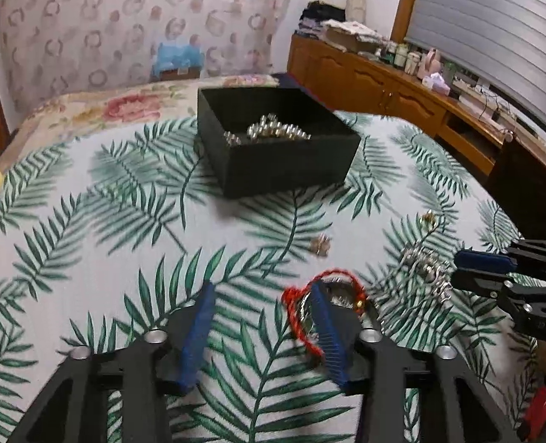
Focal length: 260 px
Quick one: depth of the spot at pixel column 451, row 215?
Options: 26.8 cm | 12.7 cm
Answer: 26.8 cm
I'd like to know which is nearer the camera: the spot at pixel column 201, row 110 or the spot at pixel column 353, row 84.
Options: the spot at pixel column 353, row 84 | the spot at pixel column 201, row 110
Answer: the spot at pixel column 201, row 110
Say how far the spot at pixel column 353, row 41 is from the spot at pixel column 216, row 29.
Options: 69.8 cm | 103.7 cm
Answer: 103.7 cm
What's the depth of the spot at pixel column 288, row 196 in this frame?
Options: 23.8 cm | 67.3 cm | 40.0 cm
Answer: 23.8 cm
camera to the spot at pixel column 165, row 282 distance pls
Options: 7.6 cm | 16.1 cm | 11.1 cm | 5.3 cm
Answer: 16.1 cm
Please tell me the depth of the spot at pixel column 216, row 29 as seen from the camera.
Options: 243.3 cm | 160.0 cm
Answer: 160.0 cm
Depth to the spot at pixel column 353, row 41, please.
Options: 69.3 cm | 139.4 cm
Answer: 139.4 cm
